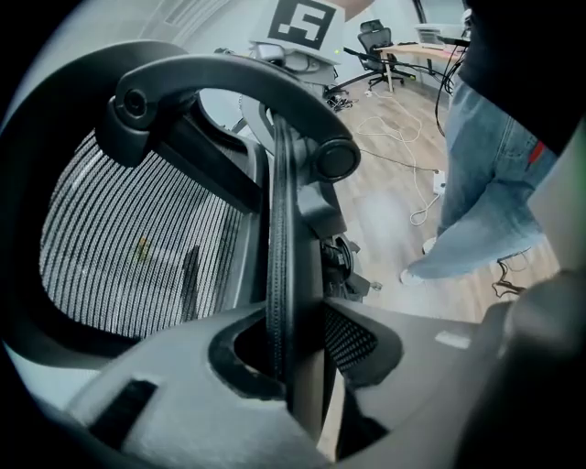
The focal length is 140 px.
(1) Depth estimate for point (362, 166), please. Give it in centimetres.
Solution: 117.8 cm, roughly.
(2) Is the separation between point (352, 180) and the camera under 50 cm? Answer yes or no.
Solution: No.
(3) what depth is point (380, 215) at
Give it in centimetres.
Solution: It's about 95.4 cm away.
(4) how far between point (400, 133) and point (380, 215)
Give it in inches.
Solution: Roughly 39.6 in.
